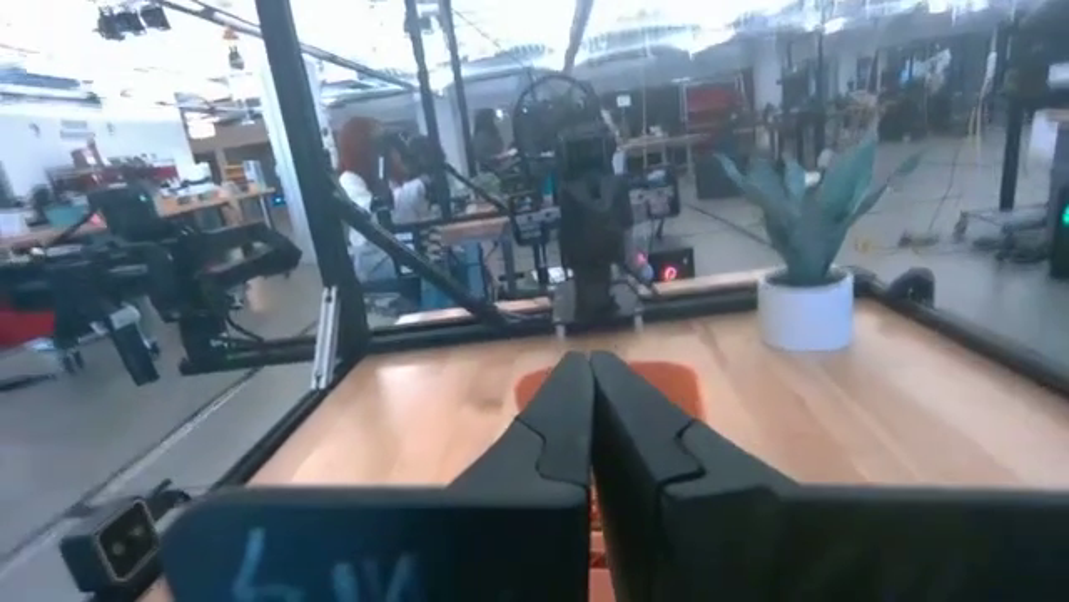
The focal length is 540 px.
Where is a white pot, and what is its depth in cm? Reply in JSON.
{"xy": [804, 315], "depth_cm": 58.6}
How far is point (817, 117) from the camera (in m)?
3.96
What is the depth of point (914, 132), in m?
3.93
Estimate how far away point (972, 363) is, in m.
0.53
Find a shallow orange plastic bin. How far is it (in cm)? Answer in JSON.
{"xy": [680, 382], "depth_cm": 42.3}
